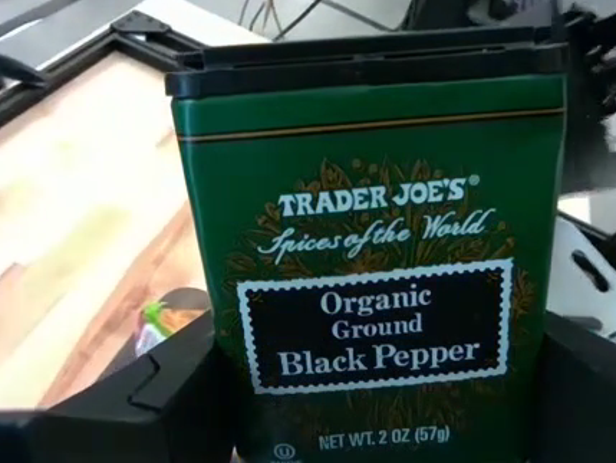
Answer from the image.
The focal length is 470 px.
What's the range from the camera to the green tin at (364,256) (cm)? 7.0 centimeters
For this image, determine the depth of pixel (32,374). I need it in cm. 37.6 centimeters
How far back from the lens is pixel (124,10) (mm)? 2158 millimeters
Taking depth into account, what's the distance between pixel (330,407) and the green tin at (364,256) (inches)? 1.1 inches
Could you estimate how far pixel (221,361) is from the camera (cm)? 8.1 centimeters
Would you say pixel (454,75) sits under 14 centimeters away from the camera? yes
